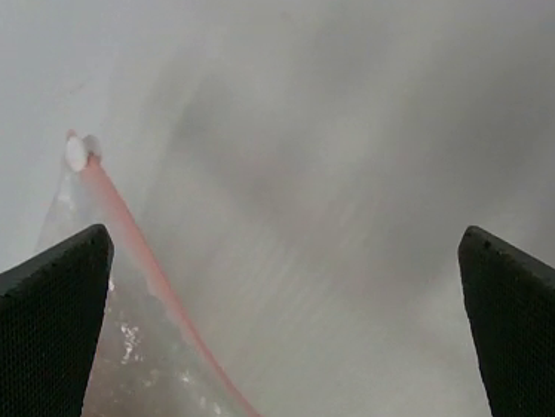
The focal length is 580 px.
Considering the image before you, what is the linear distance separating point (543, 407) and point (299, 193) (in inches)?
7.20

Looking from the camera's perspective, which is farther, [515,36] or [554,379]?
[515,36]

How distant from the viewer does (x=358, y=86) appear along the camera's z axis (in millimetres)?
264

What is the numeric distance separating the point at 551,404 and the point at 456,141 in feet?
0.510

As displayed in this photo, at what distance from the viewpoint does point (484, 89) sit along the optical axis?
23.5cm

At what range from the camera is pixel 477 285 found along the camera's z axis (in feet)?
0.457

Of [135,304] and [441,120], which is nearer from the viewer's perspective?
[441,120]

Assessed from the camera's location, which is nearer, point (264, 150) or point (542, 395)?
point (542, 395)

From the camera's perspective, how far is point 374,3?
26.3cm

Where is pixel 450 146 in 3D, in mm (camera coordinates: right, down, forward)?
(72, -26, 241)

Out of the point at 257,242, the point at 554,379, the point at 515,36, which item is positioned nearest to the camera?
the point at 554,379

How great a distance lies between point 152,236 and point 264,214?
0.242 feet

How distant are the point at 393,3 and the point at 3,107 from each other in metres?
0.283

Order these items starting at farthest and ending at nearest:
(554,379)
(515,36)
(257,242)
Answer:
(257,242) > (515,36) > (554,379)

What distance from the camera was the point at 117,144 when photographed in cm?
34.1

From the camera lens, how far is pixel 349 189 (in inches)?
10.34

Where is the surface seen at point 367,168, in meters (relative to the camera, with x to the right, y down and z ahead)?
(0.040, -0.018, 0.259)

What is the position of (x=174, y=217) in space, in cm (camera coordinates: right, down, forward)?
(-5.6, 0.5, 31.5)

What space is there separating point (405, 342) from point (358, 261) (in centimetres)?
4.0

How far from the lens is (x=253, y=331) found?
0.930 ft

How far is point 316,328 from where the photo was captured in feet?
0.873

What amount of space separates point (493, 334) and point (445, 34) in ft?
0.515

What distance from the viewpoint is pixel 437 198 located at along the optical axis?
9.53 inches
